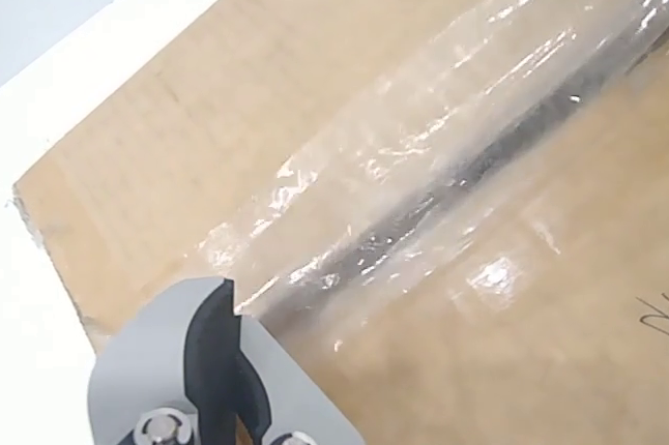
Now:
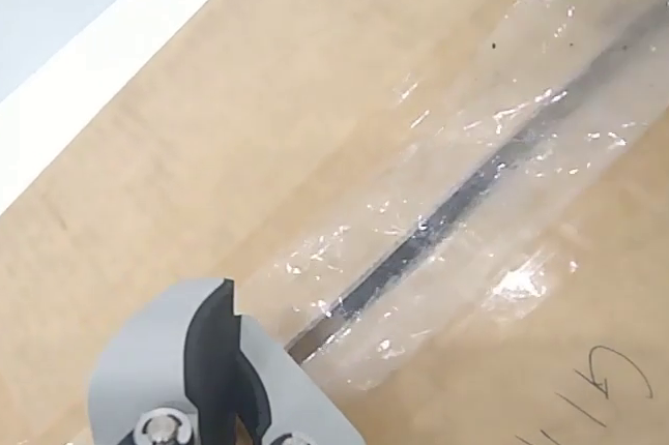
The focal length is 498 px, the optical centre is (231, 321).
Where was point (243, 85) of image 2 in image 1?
out of view
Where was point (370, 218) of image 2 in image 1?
[509, 87]
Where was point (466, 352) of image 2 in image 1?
[601, 209]
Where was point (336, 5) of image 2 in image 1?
out of view
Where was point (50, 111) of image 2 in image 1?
[121, 42]
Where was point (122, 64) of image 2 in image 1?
[198, 1]
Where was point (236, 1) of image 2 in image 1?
out of view
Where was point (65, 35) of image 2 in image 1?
out of view
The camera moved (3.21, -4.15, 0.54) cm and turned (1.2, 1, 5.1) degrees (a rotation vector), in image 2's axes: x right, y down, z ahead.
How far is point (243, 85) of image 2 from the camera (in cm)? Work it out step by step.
Match in image 1: out of view, so can't triangulate
Depth by eye ≈ 16.0 cm
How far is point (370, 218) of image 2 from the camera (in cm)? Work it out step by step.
Match in image 1: (509, 87)
Lens distortion: too large to triangulate
Depth by eye ≈ 13.2 cm
